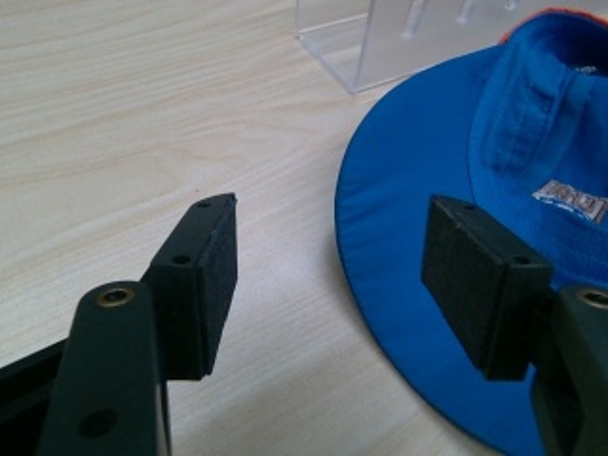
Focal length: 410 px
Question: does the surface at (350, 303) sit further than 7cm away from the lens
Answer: Yes.

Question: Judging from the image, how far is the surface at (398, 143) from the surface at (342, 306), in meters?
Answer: Around 0.067m.

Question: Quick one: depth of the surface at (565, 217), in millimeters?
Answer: Looks like 169mm.

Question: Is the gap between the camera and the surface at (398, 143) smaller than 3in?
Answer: No.

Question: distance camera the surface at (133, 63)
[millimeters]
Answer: Roughly 229mm.

